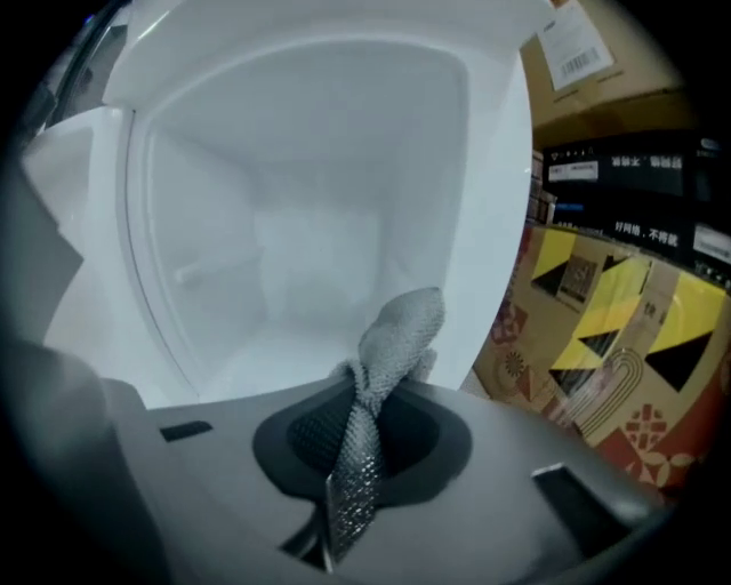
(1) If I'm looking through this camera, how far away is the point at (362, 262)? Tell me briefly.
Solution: In camera coordinates, the point at (362, 262) has a depth of 232 millimetres.
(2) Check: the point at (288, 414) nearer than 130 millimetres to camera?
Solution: yes
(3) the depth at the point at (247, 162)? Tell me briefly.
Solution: The depth of the point at (247, 162) is 165 millimetres.
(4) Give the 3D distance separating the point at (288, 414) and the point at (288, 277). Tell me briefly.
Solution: The 3D distance between the point at (288, 414) and the point at (288, 277) comes to 212 millimetres.
